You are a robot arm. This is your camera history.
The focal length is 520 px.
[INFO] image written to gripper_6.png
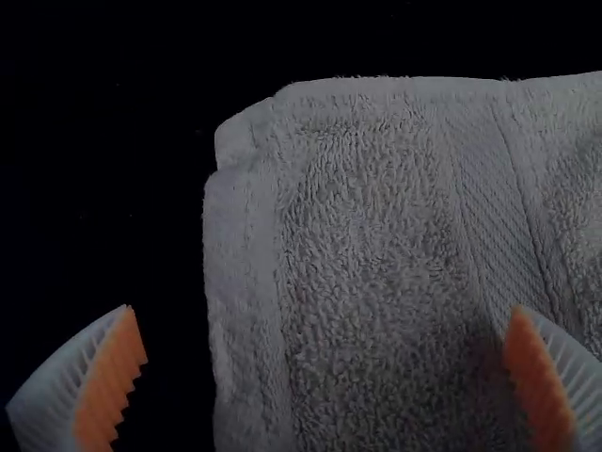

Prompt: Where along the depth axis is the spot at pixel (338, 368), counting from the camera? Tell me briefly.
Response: Approximately 112 millimeters.

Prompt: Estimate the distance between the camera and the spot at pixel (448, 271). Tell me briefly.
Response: I'd say 121 millimeters.

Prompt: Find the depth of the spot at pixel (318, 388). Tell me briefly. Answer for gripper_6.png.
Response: 111 millimeters, roughly.

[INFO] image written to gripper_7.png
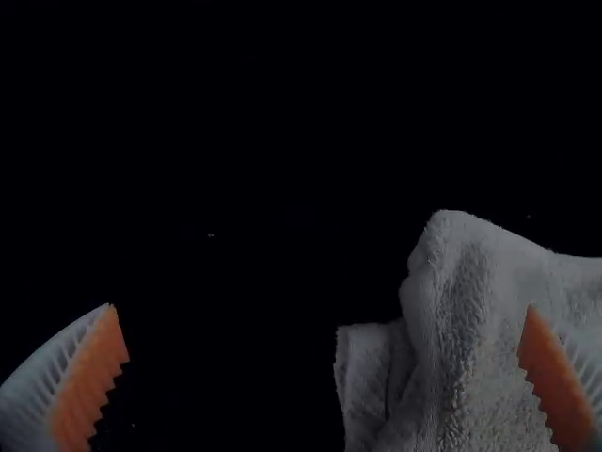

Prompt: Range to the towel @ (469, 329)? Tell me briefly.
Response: Estimated at 158 millimeters.

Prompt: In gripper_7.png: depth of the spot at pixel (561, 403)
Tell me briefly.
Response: That's 92 millimeters.

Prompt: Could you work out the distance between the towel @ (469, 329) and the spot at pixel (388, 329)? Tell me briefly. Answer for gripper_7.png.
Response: My estimate is 26 millimeters.

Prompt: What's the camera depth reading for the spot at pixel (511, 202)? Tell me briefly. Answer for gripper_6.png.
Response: 128 millimeters from the camera.

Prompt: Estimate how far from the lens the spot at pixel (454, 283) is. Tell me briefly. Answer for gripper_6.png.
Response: I'd estimate 120 millimeters.

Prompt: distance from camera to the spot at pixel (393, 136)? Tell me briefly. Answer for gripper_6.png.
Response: Approximately 132 millimeters.

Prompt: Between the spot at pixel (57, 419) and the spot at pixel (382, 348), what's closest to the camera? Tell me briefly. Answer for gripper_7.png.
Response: The spot at pixel (57, 419), by the look of it.

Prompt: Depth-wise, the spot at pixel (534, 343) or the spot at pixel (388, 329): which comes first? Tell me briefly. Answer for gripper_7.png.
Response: The spot at pixel (534, 343) is nearer the lens.

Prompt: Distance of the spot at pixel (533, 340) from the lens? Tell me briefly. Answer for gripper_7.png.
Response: I'd say 110 millimeters.

